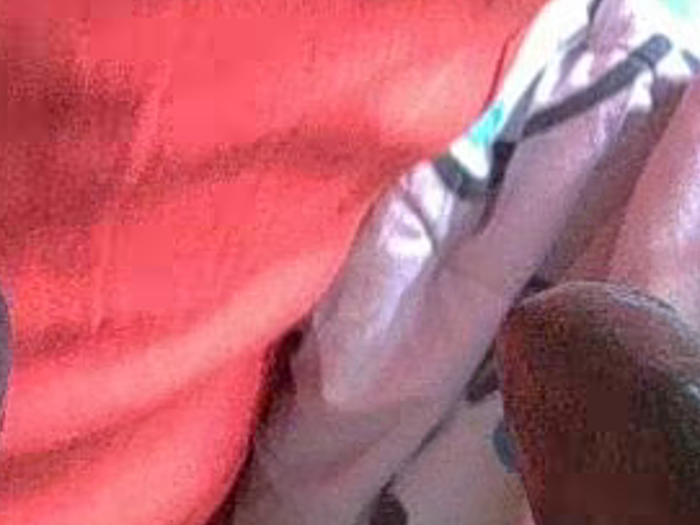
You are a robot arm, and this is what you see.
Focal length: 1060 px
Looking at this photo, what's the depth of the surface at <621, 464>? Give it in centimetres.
Approx. 8.3 centimetres.
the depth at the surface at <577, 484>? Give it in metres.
Approx. 0.092 metres.
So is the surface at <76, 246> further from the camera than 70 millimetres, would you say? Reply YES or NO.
YES.
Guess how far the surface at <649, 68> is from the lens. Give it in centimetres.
Approx. 38.9 centimetres.
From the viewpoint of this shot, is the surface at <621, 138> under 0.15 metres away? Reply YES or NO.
NO.
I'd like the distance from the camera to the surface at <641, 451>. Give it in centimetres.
Approx. 8.0 centimetres.
